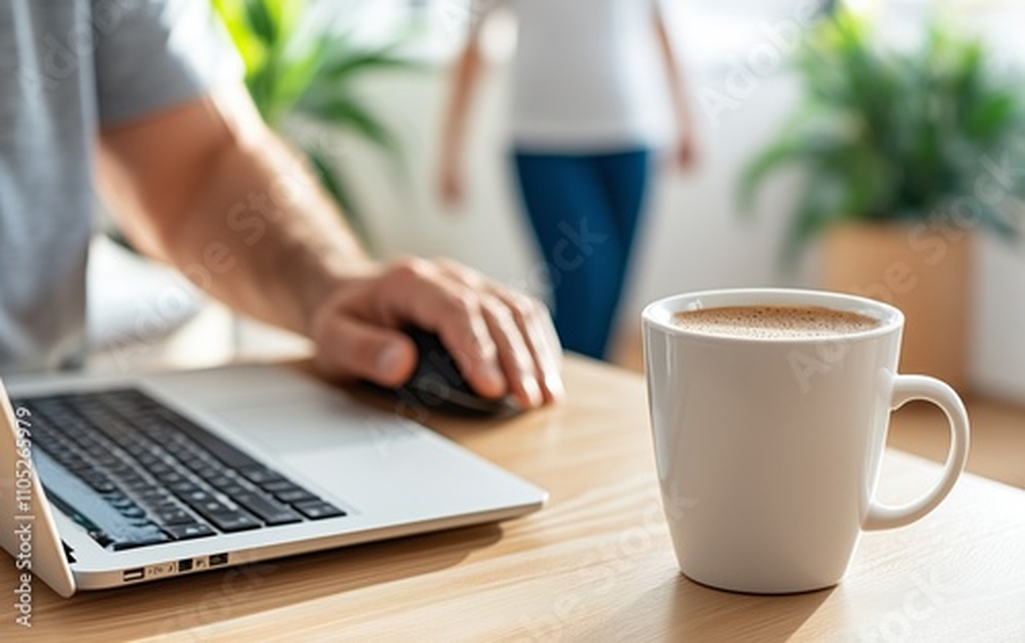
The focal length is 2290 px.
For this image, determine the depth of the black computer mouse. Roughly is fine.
approximately 1.3 m
